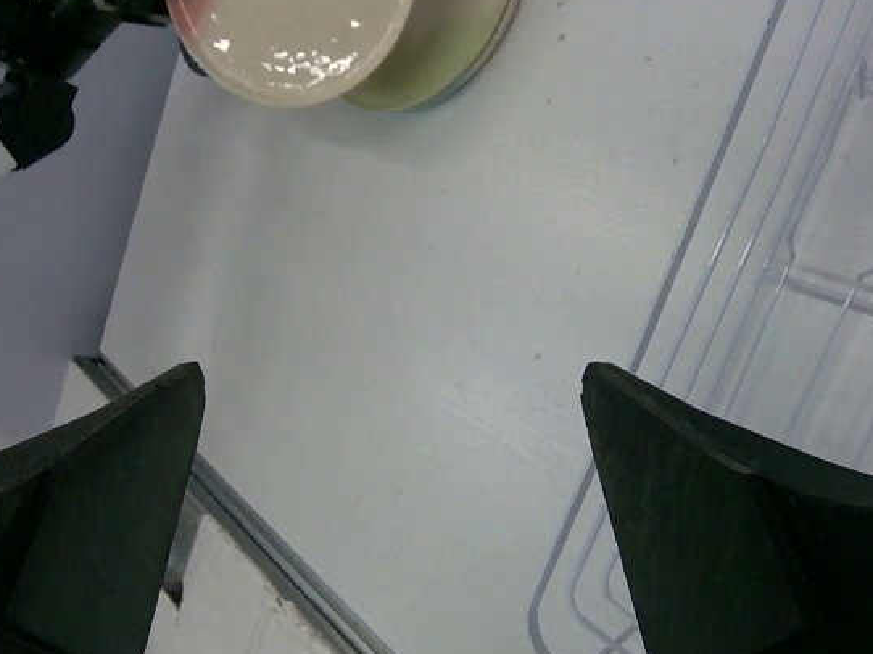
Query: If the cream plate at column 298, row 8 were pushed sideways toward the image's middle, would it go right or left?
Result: Right.
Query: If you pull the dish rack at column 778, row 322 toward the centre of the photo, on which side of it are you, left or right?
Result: Left.
